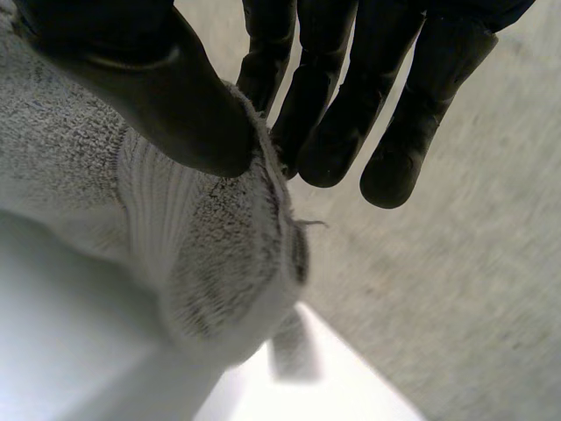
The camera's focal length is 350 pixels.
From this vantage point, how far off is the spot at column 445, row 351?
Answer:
It's 0.609m away.
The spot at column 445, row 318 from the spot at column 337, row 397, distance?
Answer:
0.249m
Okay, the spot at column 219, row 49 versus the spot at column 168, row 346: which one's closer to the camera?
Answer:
It looks like the spot at column 168, row 346 is nearer.
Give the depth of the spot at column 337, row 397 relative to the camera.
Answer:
Maybe 0.495m.
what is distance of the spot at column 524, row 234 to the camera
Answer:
0.558m from the camera.
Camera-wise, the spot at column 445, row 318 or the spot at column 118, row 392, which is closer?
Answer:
It's the spot at column 118, row 392.
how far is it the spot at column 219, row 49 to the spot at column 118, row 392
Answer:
0.621m or so.
